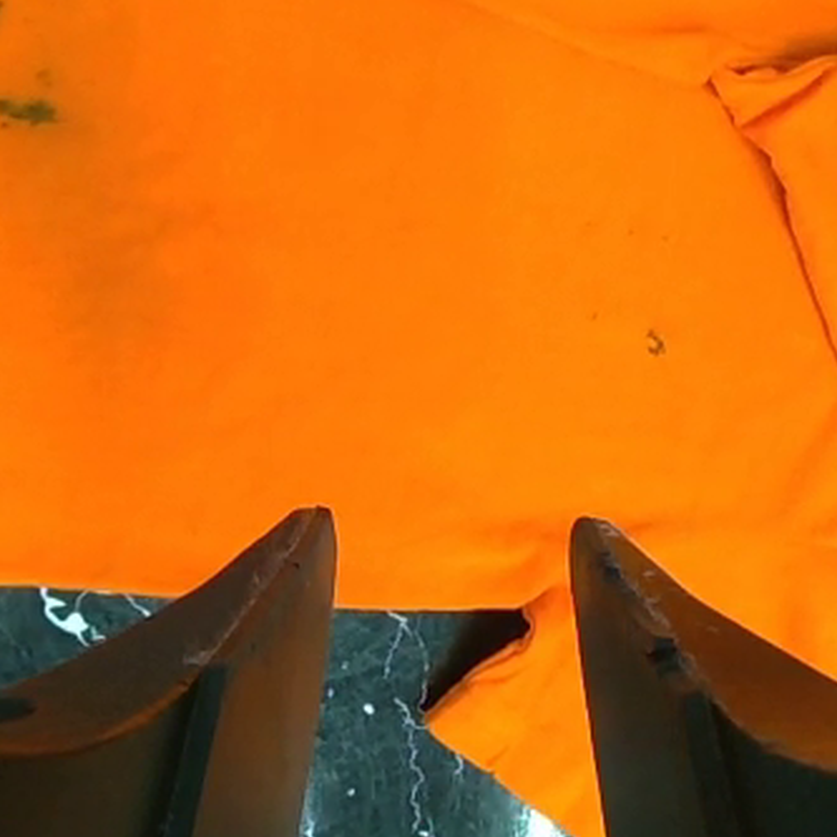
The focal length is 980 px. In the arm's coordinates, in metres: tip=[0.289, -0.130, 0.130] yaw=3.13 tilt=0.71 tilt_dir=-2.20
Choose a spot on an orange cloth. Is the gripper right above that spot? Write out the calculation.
Orange cloth: pixel (162, 172)
Going straight down, the gripper lands at: (249, 356)
Offset right in the image ~ -0.018 m
Offset up in the image ~ 0.047 m
Image right, in the arm's axes = (cos(yaw), sin(yaw)) = (cos(3.13), sin(3.13)) = (-1.000, 0.012)
Image up, in the arm's axes = (-sin(yaw), cos(yaw)) = (-0.012, -1.000)
Move = offset right * image right + offset up * image up = -0.018 * (-1.000, 0.012) + 0.047 * (-0.012, -1.000) = (0.017, -0.047) m
Goal = tip + move = (0.289, -0.130) + (0.017, -0.047) = (0.306, -0.177) m
Distance to move = sqrt(0.017**2 + (-0.047)**2) = 0.050 m
Lined up (within 0.02 m)? 0.050 >= 0.02, so no
